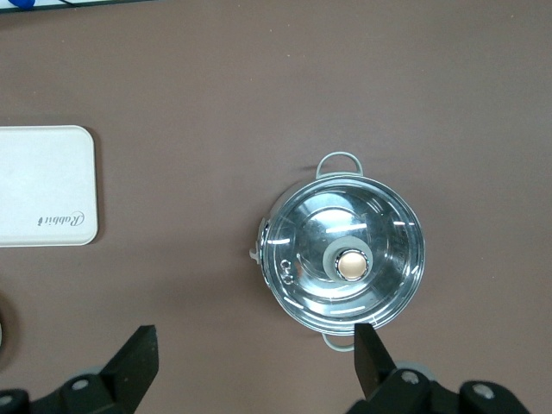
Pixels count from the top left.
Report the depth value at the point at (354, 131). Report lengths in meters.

Roughly 0.619 meters.

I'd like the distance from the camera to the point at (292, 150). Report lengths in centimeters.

Roughly 62.0 centimeters.

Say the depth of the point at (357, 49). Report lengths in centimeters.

Approximately 60.9 centimeters.

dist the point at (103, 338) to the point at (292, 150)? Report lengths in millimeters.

About 513 millimeters, straight-line.

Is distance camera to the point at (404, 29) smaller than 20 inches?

No

